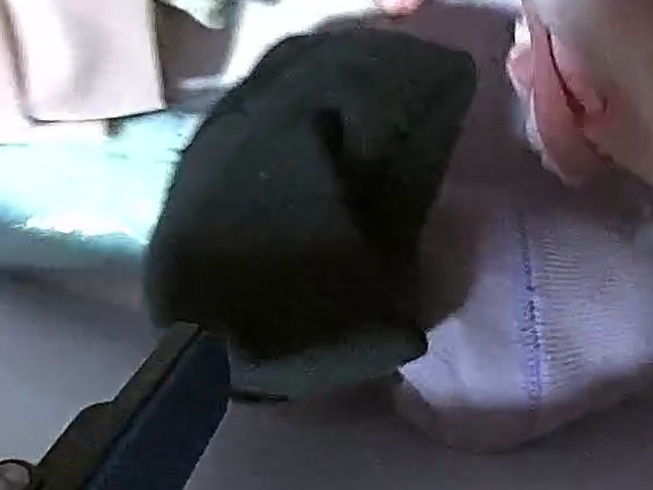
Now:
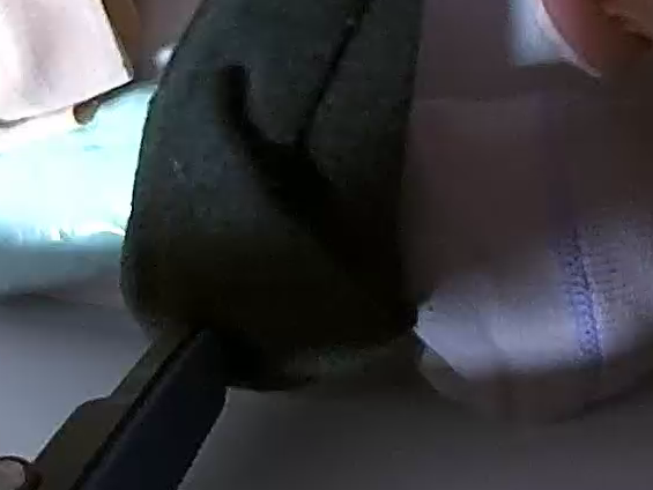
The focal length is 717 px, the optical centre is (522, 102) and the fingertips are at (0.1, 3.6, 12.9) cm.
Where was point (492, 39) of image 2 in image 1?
[481, 131]
